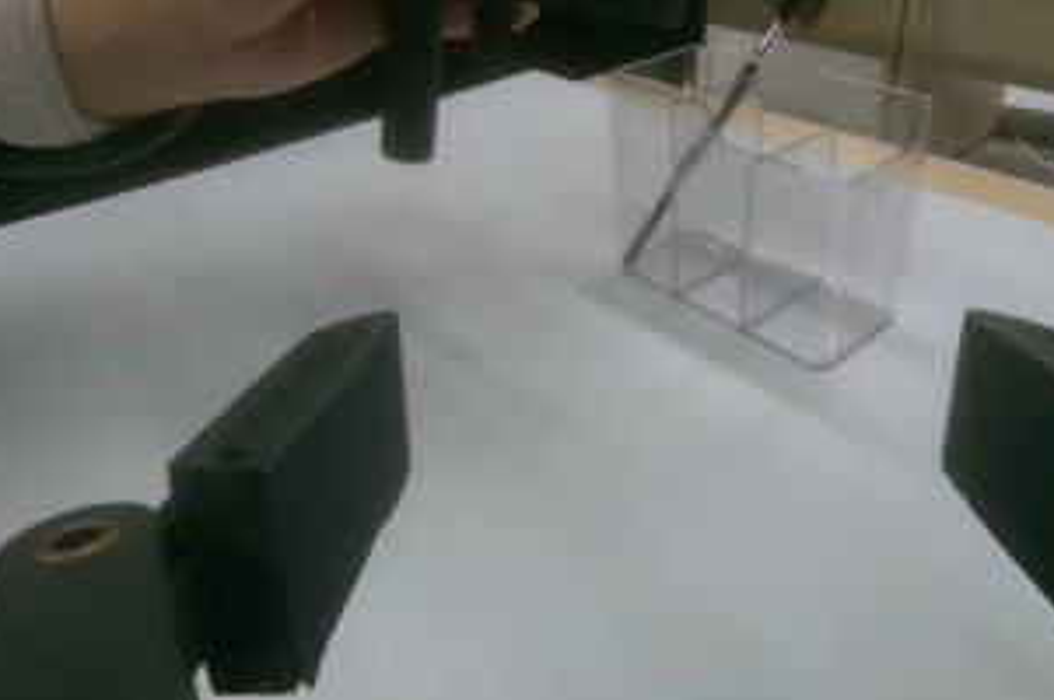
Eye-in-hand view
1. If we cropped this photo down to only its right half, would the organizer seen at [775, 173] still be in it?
yes
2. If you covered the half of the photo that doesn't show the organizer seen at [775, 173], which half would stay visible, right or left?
right
